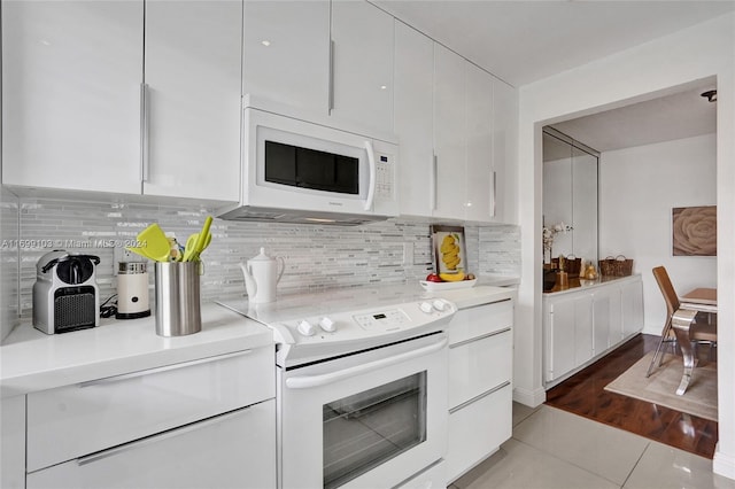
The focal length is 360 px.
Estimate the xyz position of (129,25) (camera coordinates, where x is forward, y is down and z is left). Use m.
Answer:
(1.17, -0.72, 0.78)

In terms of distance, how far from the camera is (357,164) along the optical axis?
5.75 ft

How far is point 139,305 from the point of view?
1.33 meters

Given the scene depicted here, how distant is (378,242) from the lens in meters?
2.36

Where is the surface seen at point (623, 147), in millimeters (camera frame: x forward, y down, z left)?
(4902, -1335, -3515)

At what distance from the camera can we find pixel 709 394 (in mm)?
2934

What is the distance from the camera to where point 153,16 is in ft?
3.98

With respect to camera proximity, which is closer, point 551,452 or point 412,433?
point 412,433

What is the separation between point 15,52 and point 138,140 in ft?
1.15

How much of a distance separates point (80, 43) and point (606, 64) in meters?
2.85

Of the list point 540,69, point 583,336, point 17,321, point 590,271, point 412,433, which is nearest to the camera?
point 17,321

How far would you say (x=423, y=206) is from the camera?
6.82 ft

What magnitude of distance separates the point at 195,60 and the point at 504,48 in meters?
1.89

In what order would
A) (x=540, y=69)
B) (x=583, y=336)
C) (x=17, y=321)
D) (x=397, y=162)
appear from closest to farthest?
(x=17, y=321) → (x=397, y=162) → (x=540, y=69) → (x=583, y=336)

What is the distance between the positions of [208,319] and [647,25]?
9.03 ft

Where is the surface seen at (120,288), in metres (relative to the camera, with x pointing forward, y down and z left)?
(1.30, 0.16, 0.91)

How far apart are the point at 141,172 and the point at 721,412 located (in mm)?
3075

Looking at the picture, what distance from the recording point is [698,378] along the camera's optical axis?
10.8 feet

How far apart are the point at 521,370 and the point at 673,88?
7.02 ft

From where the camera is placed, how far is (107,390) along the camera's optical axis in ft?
2.86

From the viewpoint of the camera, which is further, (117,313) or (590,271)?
(590,271)

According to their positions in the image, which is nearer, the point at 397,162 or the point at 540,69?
the point at 397,162

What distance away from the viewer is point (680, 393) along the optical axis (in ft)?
9.59
